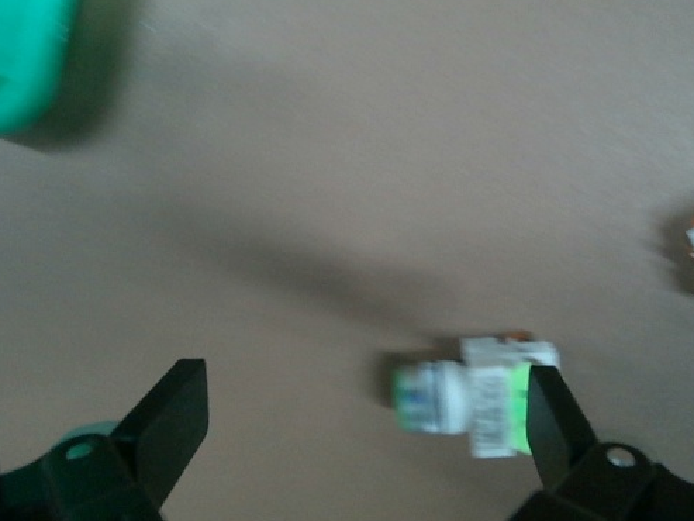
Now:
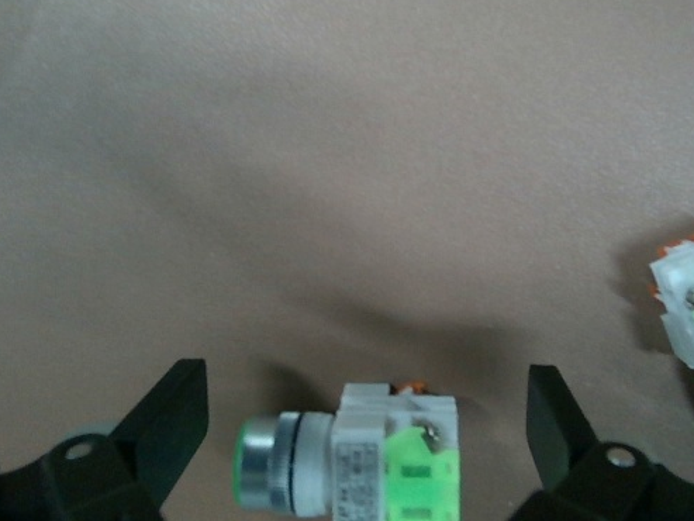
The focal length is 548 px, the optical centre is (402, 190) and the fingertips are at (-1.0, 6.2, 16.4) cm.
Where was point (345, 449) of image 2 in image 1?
[477, 382]
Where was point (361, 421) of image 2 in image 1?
[484, 362]
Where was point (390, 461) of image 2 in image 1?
[511, 388]
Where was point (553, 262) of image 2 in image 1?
[613, 236]
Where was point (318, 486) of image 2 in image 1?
[459, 411]
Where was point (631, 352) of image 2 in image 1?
[676, 298]
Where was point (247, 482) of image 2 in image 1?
[405, 413]
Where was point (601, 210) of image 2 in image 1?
[646, 193]
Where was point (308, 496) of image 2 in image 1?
[452, 418]
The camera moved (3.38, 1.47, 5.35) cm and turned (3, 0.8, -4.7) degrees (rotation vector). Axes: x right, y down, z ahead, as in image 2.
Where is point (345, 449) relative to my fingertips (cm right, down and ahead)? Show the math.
Same point in image 1: (477, 382)
Lens distortion: small
Corrected for the turn = (477, 382) rotated by (-3, -0.8, 4.7) degrees = (453, 420)
Shift in x = 453 - 345 = 108 px
Pixels from centre = 453 - 402 = 51 px
Depth = (focal length * move right - pixels from centre * move ahead) / shift = (548 * 3.38 - 51 * 5.35) / 108 = (1852.24 - 272.85) / 108 = 1579.39 / 108 = 14.6 cm
Right of the camera = (x - centre x) * depth / focal length = (345 - 402) * 14.6 / 548 = -1.5 cm
Down from the camera = (y - centre y) * depth / focal length = (449 - 190) * 14.6 / 548 = 6.9 cm
From the fingertips = (right, down, depth) - fingertips = (-1.5, 6.9, 14.6) - (-1.0, 6.2, 16.4) = (-0.5, 0.7, -1.8) cm
Is that point where the fingertips would close? yes
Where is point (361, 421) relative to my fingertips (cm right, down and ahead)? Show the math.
Same point in image 1: (484, 362)
Lens distortion: small
Corrected for the turn = (484, 362) rotated by (-3, -0.8, 4.7) degrees = (462, 400)
Shift in x = 462 - 361 = 101 px
Pixels from centre = 462 - 402 = 60 px
Depth = (focal length * move right - pixels from centre * move ahead) / shift = (548 * 3.38 - 60 * 5.35) / 101 = (1852.24 - 321) / 101 = 1531.24 / 101 = 15.2 cm
Right of the camera = (x - centre x) * depth / focal length = (361 - 402) * 15.2 / 548 = -1.1 cm
Down from the camera = (y - centre y) * depth / focal length = (421 - 190) * 15.2 / 548 = 6.4 cm
From the fingertips = (right, down, depth) - fingertips = (-1.1, 6.4, 15.2) - (-1.0, 6.2, 16.4) = (-0.1, 0.2, -1.2) cm
Is that point where the fingertips would close? yes
